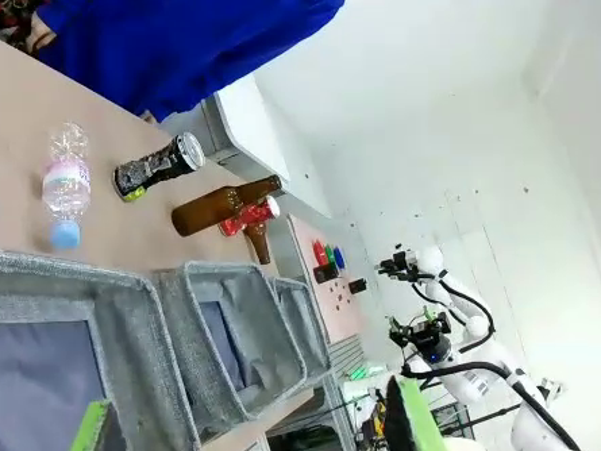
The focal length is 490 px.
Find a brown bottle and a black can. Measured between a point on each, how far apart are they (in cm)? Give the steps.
Brown bottle: at (220, 204), depth ≈ 78.8 cm
Black can: at (181, 157), depth ≈ 64.1 cm
Difference in the image plane ≈ 6.6 cm
Depth difference = 78.8 - 64.1 = 14.7 cm
Straight-line distance = √(difference in the image plane² + depth difference²) = √(6.6² + 14.7²) = 16.1 cm
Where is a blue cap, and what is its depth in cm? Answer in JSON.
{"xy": [66, 230], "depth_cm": 49.3}
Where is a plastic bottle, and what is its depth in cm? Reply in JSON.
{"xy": [66, 177], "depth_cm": 51.0}
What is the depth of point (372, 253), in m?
3.577
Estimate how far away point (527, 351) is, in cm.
305.3
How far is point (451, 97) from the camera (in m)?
3.418
